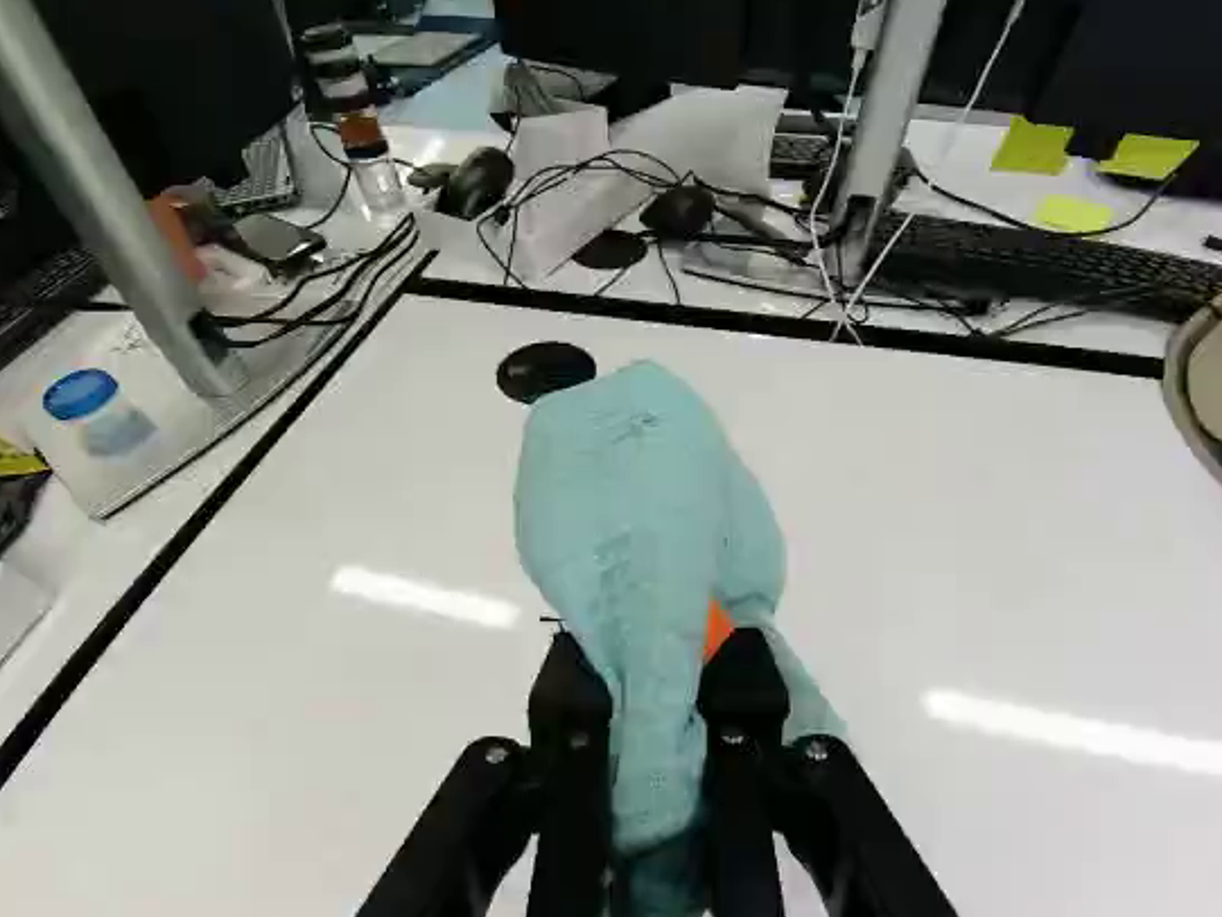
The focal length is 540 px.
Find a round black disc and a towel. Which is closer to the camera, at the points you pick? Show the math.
Round black disc: pixel (543, 367), depth ≈ 47.1 cm
Towel: pixel (642, 518), depth ≈ 12.9 cm
Compare the depths: 12.9 < 47.1
Closer: towel
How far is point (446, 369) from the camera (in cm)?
47.0
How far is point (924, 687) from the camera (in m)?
0.30
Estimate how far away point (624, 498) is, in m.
0.13
